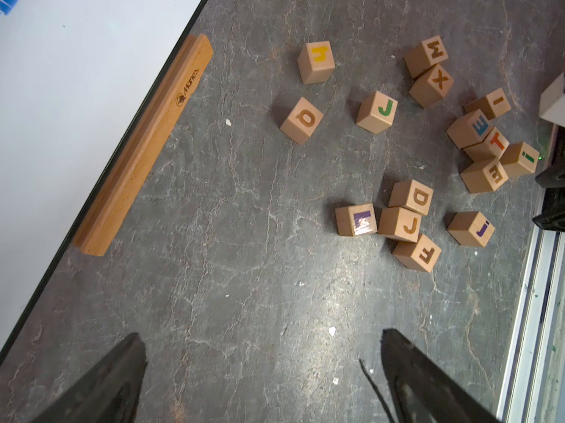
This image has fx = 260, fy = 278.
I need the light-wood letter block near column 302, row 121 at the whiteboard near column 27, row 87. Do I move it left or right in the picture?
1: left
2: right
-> 1
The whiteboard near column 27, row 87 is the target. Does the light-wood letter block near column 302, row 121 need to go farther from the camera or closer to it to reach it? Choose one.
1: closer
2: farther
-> 1
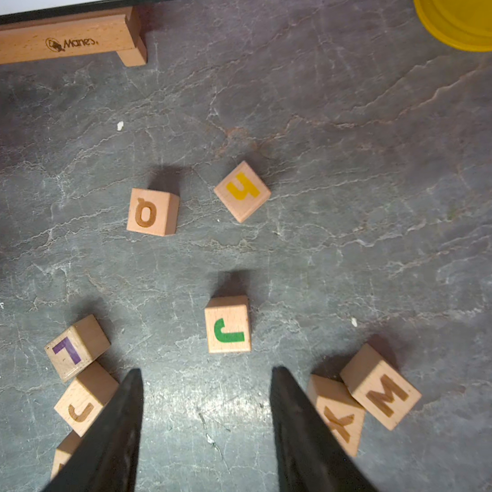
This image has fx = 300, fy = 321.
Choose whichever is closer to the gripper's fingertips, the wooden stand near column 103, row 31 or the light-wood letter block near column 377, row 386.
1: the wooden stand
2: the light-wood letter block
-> 2
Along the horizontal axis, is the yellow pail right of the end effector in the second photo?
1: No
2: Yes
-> 2
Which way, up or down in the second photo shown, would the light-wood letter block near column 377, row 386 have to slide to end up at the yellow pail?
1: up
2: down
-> 1
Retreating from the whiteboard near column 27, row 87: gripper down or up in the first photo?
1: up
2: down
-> 2
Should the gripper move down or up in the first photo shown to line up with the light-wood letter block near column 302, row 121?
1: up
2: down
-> 1
